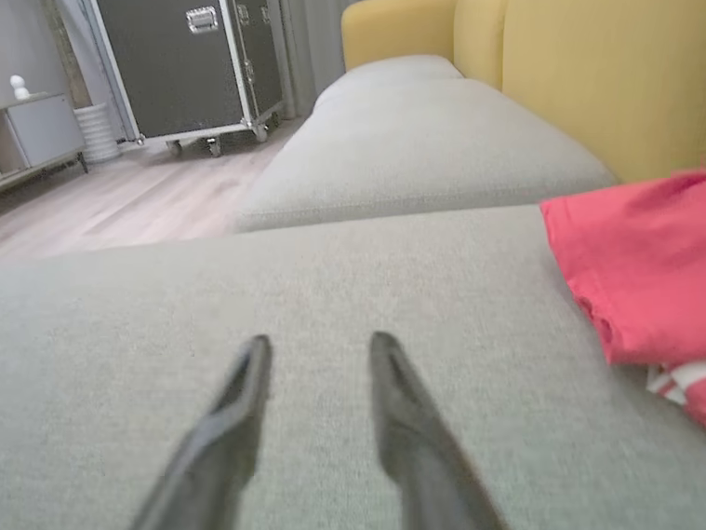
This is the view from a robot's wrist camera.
the spot at [175, 4] farther than the spot at [34, 351] by:
209cm
distance between the spot at [459, 6] and the spot at [34, 351]:
254cm
range to the spot at [137, 53]:
250cm
range to the spot at [459, 6]:
236cm
